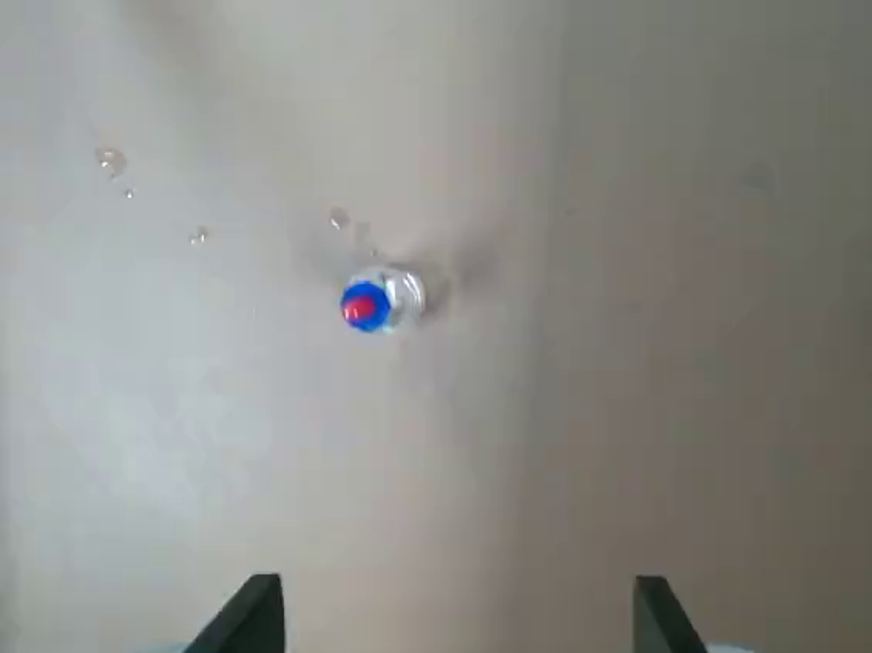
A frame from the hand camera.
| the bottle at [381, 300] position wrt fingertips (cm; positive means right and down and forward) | (-7.9, -7.5, +30.8) |
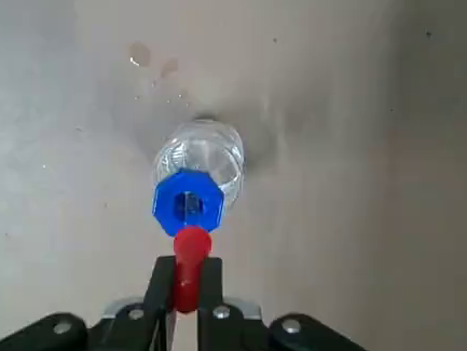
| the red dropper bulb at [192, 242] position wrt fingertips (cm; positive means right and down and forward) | (+0.0, -1.2, +0.5) |
